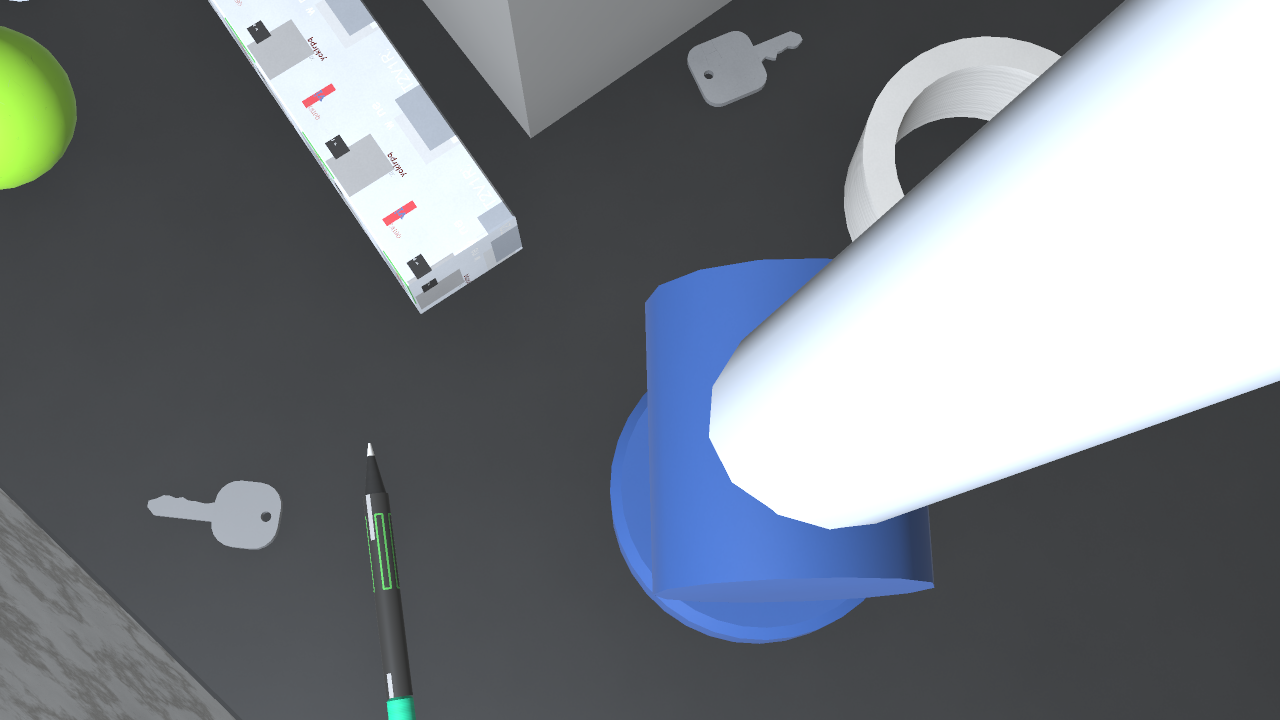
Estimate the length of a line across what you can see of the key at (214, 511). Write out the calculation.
Actual span: about 5.1 cm
Edges: (148, 504), (280, 518)
Span in the image = sqrt((280 - 148)^2 + (518 - 504)^2) = 133 px
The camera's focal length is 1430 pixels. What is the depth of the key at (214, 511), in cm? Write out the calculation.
Distance = focal length * actual span / span in the image = 1430 * 5.1 / 133 = 54.8 cm
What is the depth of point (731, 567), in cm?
38.7
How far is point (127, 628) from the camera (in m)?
1.014
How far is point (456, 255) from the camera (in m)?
0.532
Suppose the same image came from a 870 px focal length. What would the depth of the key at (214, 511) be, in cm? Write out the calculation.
Distance = focal length * actual span / span in the image = 870 * 5.1 / 133 = 33.4 cm
